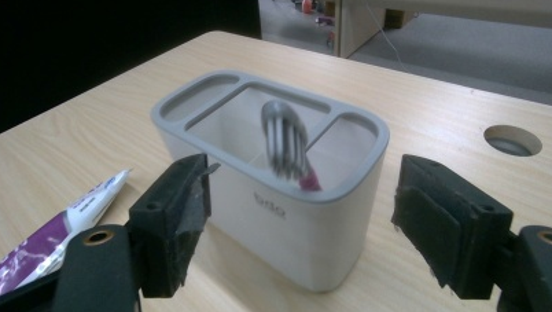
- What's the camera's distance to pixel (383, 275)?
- 218 millimeters
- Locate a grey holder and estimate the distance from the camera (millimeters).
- (280, 215), 157 millimeters
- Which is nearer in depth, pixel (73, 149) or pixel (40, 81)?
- Pixel (73, 149)
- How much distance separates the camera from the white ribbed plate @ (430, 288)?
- White ribbed plate not found
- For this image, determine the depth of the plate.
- Plate not found
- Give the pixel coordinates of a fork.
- (284, 145)
